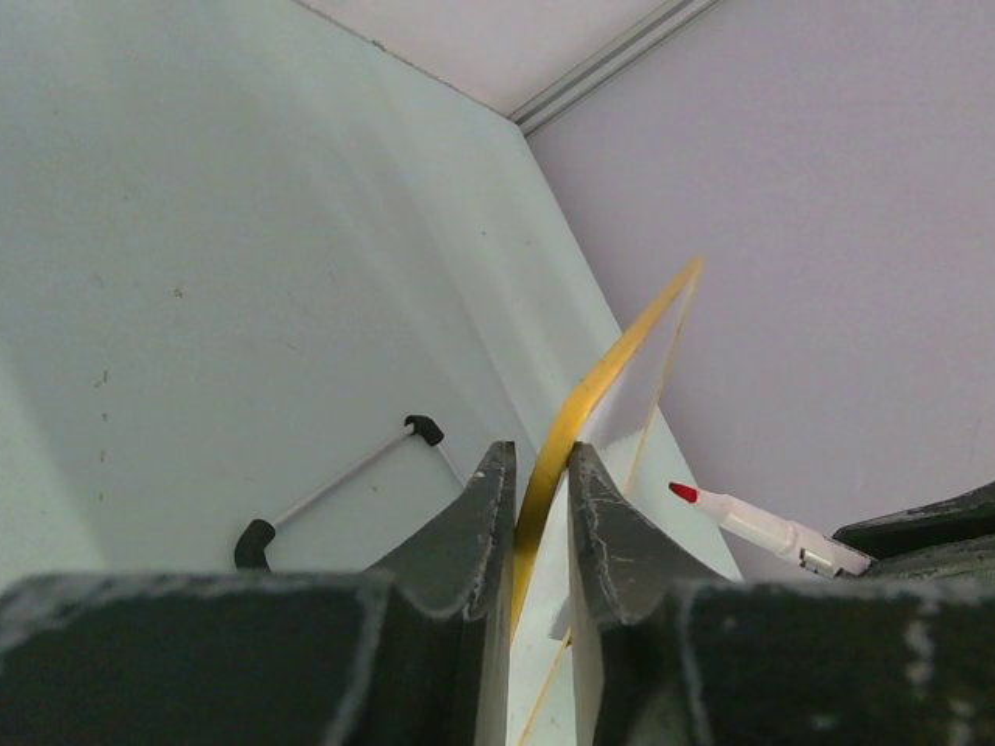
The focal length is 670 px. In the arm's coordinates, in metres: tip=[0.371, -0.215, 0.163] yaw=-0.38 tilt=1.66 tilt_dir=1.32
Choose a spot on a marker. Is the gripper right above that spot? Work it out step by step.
Marker: at (770, 532)
Going straight down, the gripper lands at: (140, 663)
Offset right in the image ~ 0.056 m
Offset up in the image ~ 0.000 m
Image right, in the arm's axes = (cos(yaw), sin(yaw)) = (cos(-0.38), sin(-0.38)) = (0.929, -0.371)
Image up, in the arm's axes = (-sin(yaw), cos(yaw)) = (0.371, 0.929)
Move = offset right * image right + offset up * image up = 0.056 * (0.929, -0.371) + 0.000 * (0.371, 0.929) = (0.052, -0.021) m
Target = tip + move = (0.371, -0.215) + (0.052, -0.021) = (0.423, -0.236) m
Length of the move = sqrt(0.052**2 + (-0.021)**2) = 0.056 m
Lined up (within 0.02 m)? 0.056 >= 0.02, so no
